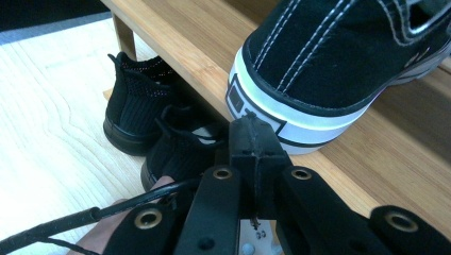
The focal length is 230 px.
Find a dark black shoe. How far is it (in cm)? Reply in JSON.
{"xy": [148, 84], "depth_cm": 22.8}
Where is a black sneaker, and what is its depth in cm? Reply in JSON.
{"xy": [307, 66], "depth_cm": 9.7}
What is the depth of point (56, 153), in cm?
28.7
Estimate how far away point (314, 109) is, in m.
0.10
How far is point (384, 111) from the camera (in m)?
0.16
